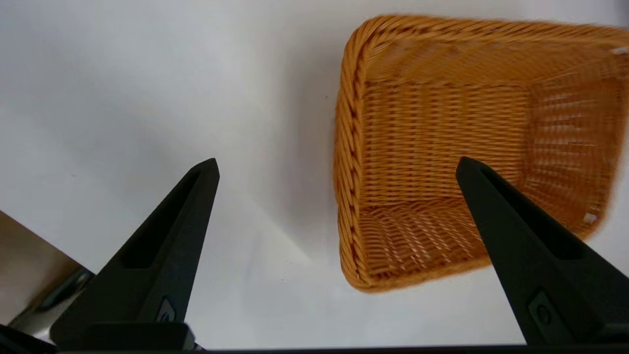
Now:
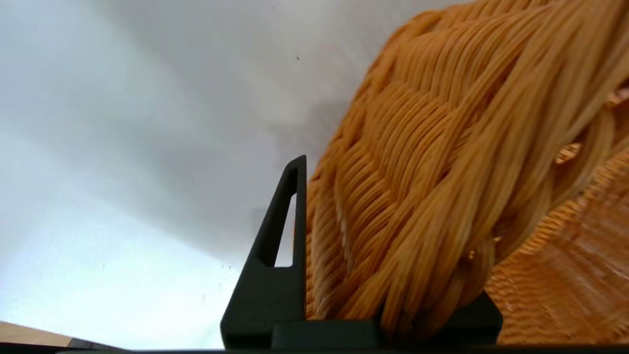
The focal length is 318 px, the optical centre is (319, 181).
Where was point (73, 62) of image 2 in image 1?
[243, 121]
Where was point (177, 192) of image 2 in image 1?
[272, 199]
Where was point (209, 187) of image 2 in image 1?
[290, 196]
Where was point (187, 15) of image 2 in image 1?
[296, 103]
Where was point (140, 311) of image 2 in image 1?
[225, 302]
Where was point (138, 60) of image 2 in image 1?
[271, 121]
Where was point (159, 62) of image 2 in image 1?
[280, 123]
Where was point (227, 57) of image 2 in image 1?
[310, 122]
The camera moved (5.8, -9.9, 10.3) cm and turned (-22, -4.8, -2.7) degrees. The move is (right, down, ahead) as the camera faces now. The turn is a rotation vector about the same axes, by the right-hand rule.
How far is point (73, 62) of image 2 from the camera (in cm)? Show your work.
Same point in image 1: (243, 121)
Lens distortion: small
Corrected for the turn = (243, 121) rotated by (22, 4.8, 2.7) degrees = (267, -24)
Parallax in x = 267 − 73 = 194 px
Pixels from centre = 267 − 319 = -52 px
Depth = (focal length × move right − pixels from centre × move ahead) ÷ parallax = (318 × 5.8 − (-52) × 10.3) ÷ 194 = (1844.4 − (-535.6)) ÷ 194 = 2380 ÷ 194 = 12.3 cm
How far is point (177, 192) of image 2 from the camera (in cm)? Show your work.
Same point in image 1: (272, 199)
Lens distortion: small
Corrected for the turn = (272, 199) rotated by (22, 4.8, 2.7) degrees = (300, 72)
Parallax in x = 300 − 177 = 123 px
Pixels from centre = 300 − 319 = -19 px
Depth = (focal length × move right − pixels from centre × move ahead) ÷ parallax = (318 × 5.8 − (-19) × 10.3) ÷ 123 = (1844.4 − (-195.7)) ÷ 123 = 2040.1 ÷ 123 = 16.6 cm
